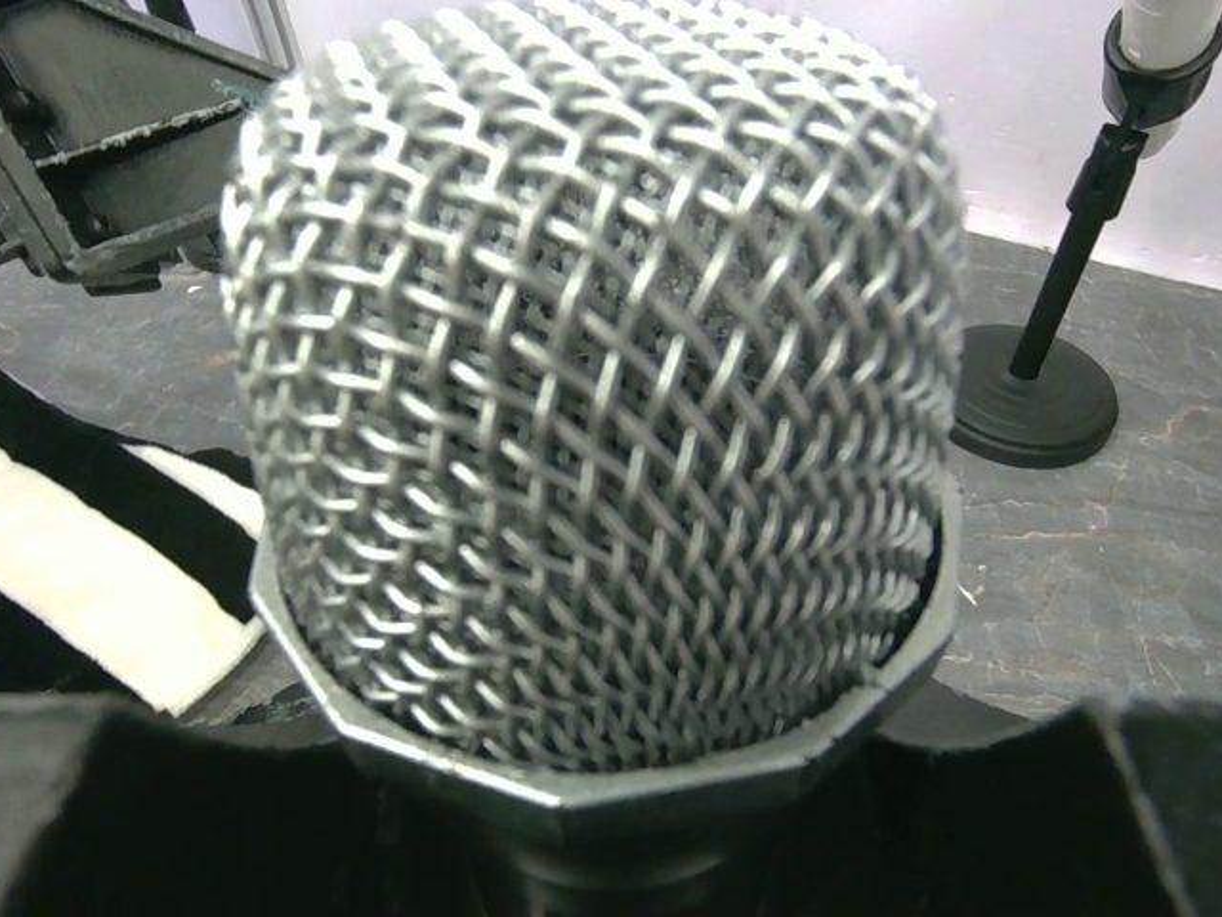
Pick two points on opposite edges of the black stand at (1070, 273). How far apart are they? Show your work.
Real size ≈ 20.2 cm
Edges: (1015, 465), (1131, 63)
Size in the image = √((1131 - 1015)² + (465 - 63)²) = 418 px
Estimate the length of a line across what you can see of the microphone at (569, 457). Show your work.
Real size ≈ 5.1 cm
Edges: (254, 457), (948, 457)
Size in the image = 948 - 254 = 694 px
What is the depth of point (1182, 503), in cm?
43.4
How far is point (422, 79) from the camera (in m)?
0.051
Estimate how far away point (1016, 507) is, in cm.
43.7
